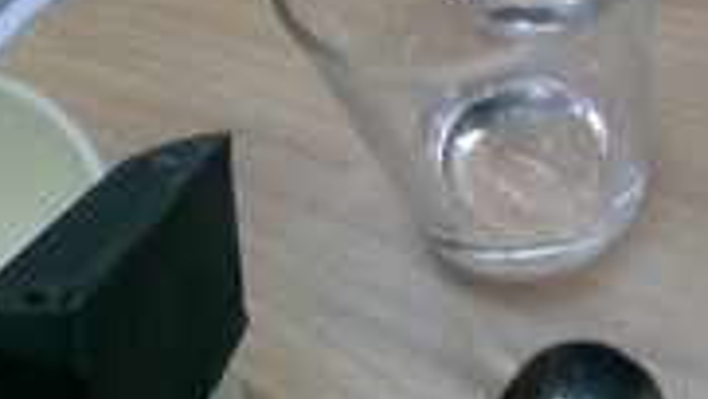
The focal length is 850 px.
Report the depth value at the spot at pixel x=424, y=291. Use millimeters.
about 212 mm
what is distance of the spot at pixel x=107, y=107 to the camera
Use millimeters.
about 285 mm
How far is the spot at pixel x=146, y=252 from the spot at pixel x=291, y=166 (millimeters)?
about 170 mm
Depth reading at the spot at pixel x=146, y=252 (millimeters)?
about 78 mm
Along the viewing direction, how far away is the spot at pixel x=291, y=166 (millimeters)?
about 247 mm
